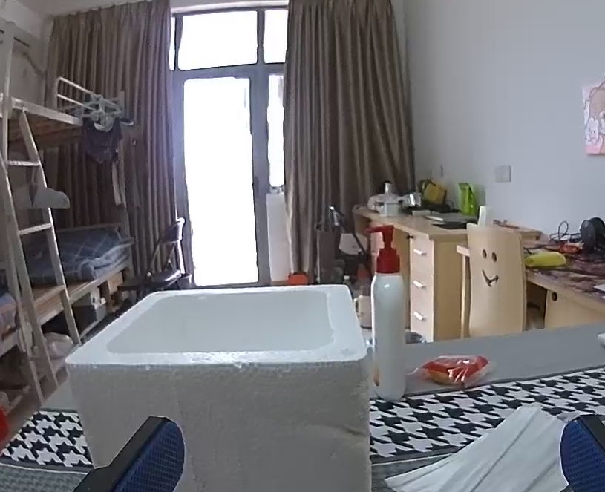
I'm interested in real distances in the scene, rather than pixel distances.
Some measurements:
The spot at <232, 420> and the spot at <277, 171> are 3.7 m apart.
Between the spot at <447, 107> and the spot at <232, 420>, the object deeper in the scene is the spot at <447, 107>.
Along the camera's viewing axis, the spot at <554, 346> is 0.6 m out.
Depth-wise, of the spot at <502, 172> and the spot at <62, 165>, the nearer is the spot at <502, 172>.
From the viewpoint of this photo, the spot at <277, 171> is 3.9 m away.
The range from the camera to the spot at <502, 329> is 1.2 m.
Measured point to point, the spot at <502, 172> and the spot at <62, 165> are 3.4 m apart.
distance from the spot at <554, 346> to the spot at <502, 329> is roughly 0.7 m
